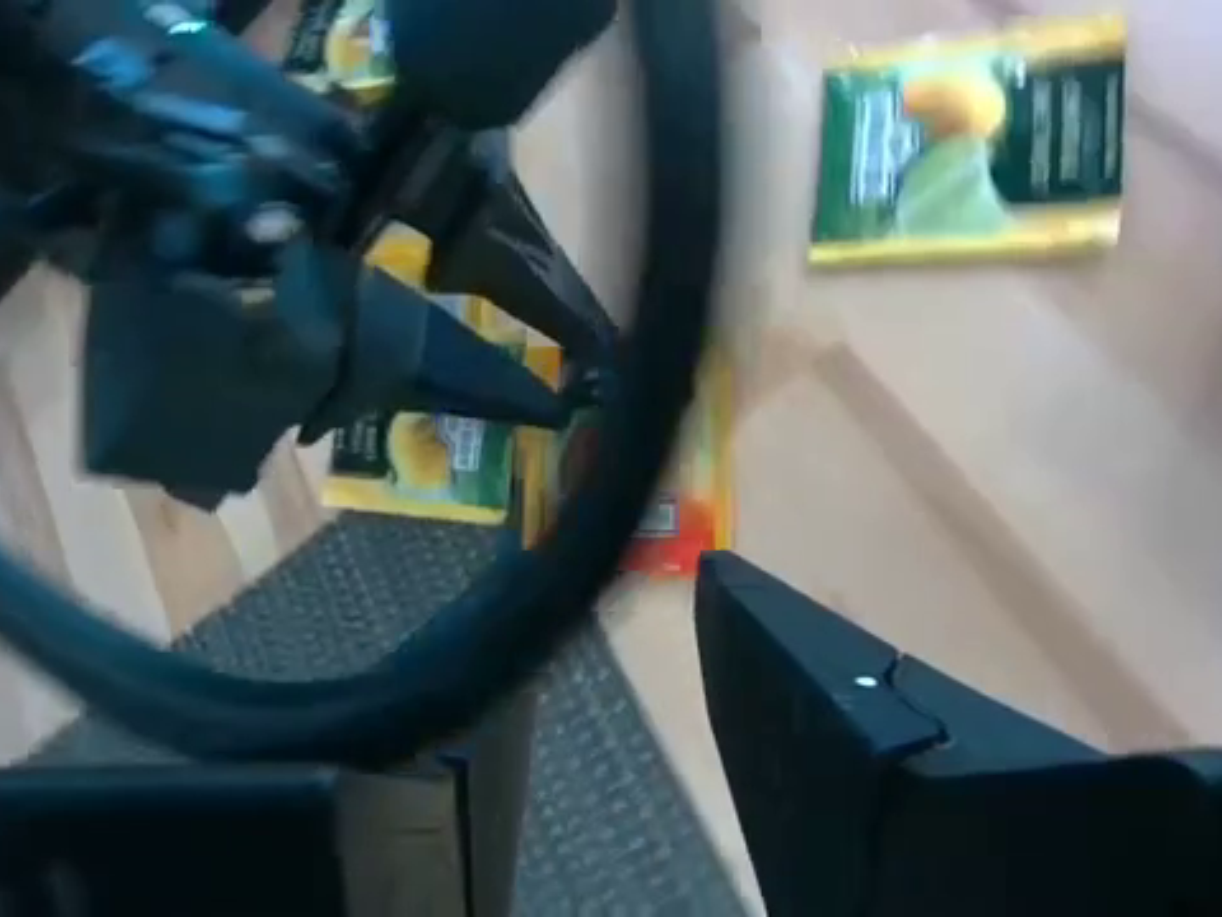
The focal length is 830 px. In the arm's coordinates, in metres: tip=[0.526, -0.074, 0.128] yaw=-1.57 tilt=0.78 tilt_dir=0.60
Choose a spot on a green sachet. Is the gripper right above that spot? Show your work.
Green sachet: at (973, 141)
Going straight down, the gripper lands at: (833, 630)
Offset right in the picture ≈ 0.049 m
Offset up in the picture ≈ 0.130 m
Picture right, in the arm's axes = (cos(yaw), sin(yaw)) = (cos(-1.57), sin(-1.57)) = (0.001, -1.000)
Picture up, in the arm's axes = (-sin(yaw), cos(yaw)) = (1.000, 0.001)
Move = offset right × picture right + offset up × picture up = 0.049 × (0.001, -1.000) + 0.130 × (1.000, 0.001) = (0.130, -0.049) m
Target = tip + move = (0.526, -0.074) + (0.130, -0.049) = (0.656, -0.123) m
Distance to move = √(0.130² + (-0.049)²) = 0.139 m
Lined up (within 0.02 m)? 0.139 ≥ 0.02, so no
